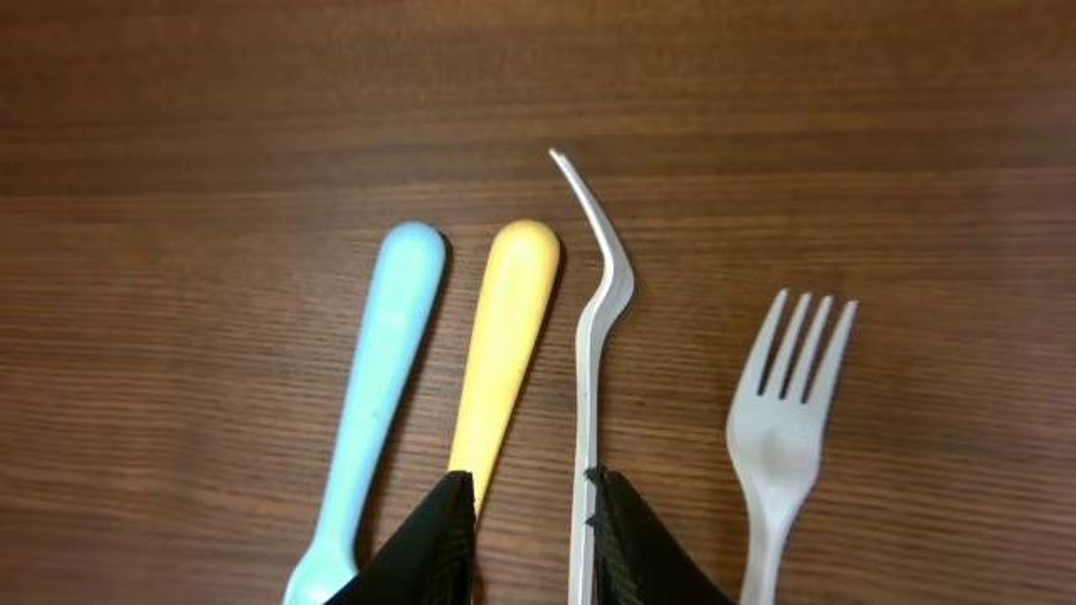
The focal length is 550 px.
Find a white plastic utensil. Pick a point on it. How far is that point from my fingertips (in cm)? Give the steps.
Where the fingertips would meet: pixel (533, 497), depth ≈ 9.5 cm
White plastic utensil: pixel (775, 431), depth ≈ 16.2 cm
Ahead = object depth − fingertip depth = 16.2 − 9.5 = 6.7 cm
Right of the fingertips ≈ 7.2 cm
Down from the fingertips ≈ 0.4 cm
Straight-line distance = √(ahead² + right² + down²) = √(6.7² + 7.2² + 0.4²) = 9.8 cm
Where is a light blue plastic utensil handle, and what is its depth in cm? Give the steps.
Pixel: (409, 268)
Opposite edges: (333, 544), (421, 223)
Apparent size = √((421 − 333)² + (544 − 223)²) = 333 px
True size ≈ 10.1 cm
Distance = focal length × true size / apparent size = 550 × 10.1 / 333 = 16.7 cm
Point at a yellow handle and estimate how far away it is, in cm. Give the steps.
Pixel: (525, 252)
Opposite edges: (467, 356), (524, 370)
Apparent size = √((524 − 467)² + (370 − 356)²) = 59 px
True size ≈ 1.8 cm
Distance = focal length × true size / apparent size = 550 × 1.8 / 59 = 16.8 cm
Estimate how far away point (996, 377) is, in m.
0.159
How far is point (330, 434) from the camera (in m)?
0.177
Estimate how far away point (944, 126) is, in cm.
17.2
